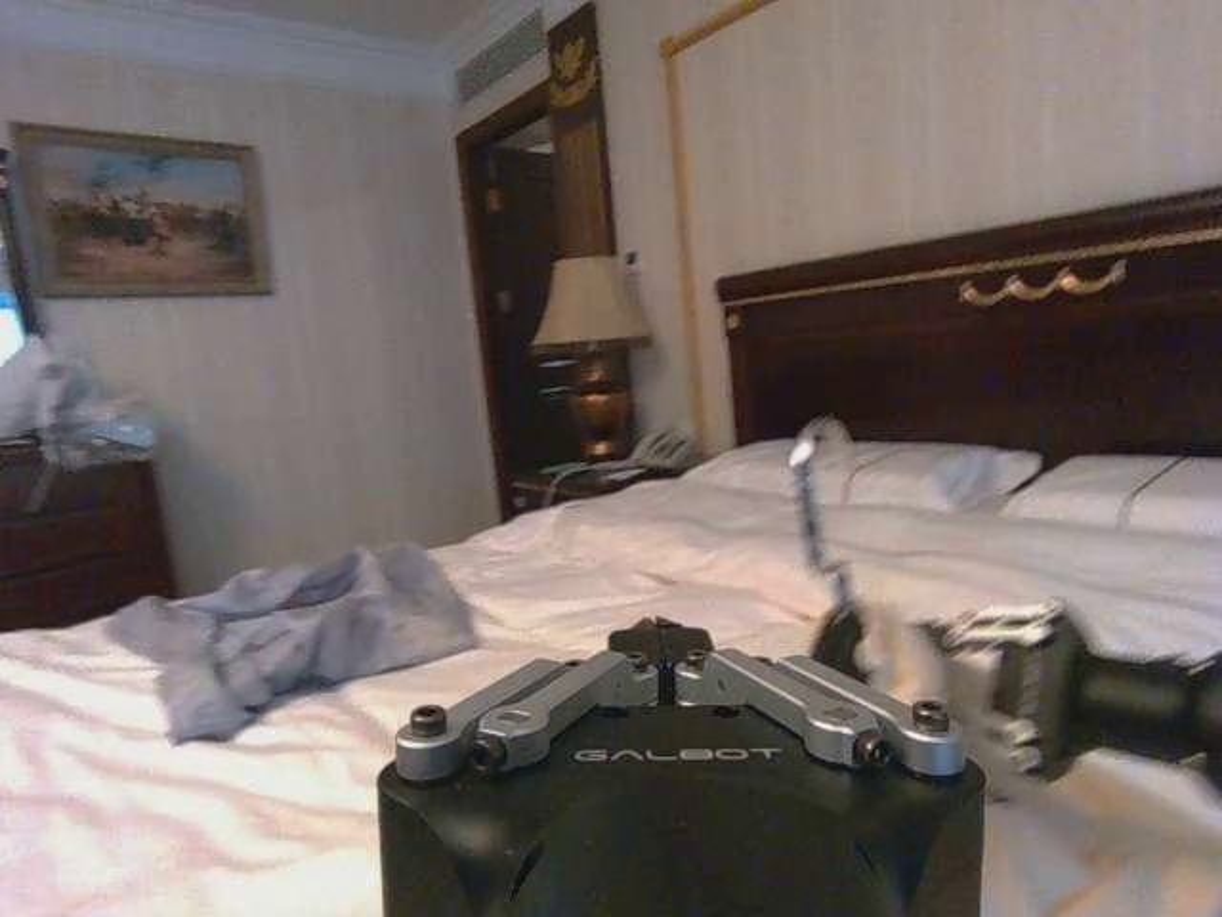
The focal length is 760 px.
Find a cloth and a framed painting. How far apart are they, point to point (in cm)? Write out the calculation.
Cloth: at (273, 635), depth ≈ 94.7 cm
Framed painting: at (138, 214), depth ≈ 293.2 cm
Difference in the image plane ≈ 188.3 cm
Depth difference = 293.2 - 94.7 = 198.5 cm
Distance = sqrt(difference in the image plane^2 + depth difference^2) = sqrt(188.3^2 + 198.5^2) = 273.6 cm
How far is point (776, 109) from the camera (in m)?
2.23
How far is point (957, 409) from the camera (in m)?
1.91
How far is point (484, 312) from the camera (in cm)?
378.5
